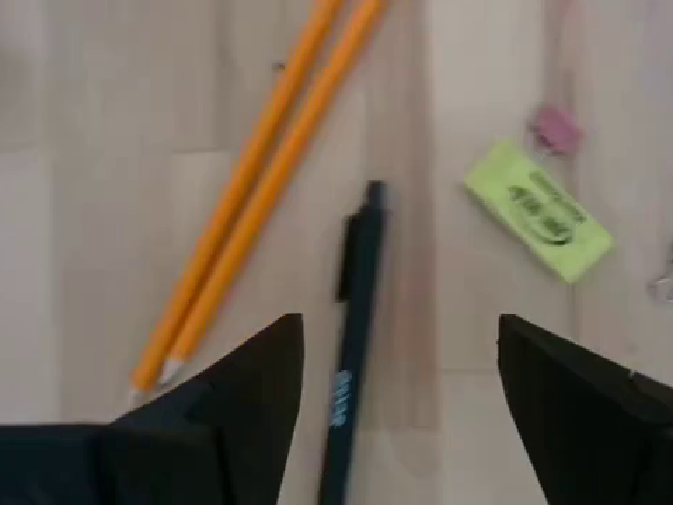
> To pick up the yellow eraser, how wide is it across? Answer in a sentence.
The width across the yellow eraser works out to 2.1 cm.
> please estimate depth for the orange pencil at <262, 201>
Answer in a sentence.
The camera is separated from the orange pencil at <262, 201> by 15.8 cm.
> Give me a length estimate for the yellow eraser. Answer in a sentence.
A ruler laid along the yellow eraser would read about 5.0 cm.
